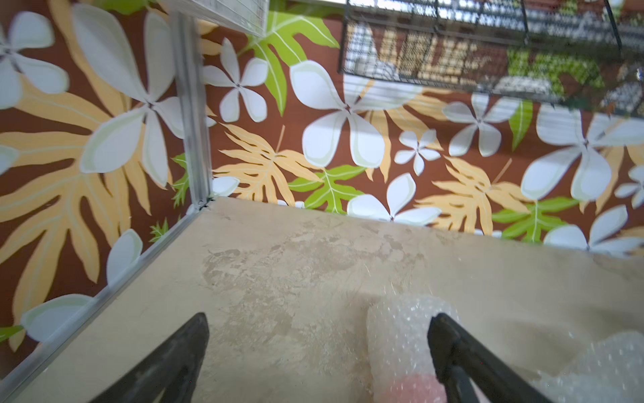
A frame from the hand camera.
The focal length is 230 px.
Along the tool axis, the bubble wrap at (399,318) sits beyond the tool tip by 3.2 inches.
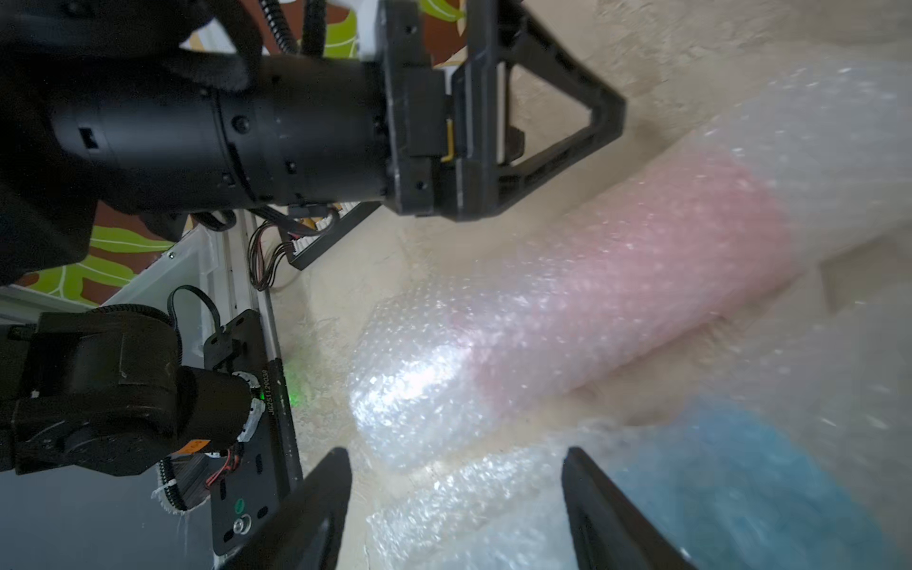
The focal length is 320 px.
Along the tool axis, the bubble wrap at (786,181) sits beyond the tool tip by 3.5 inches.
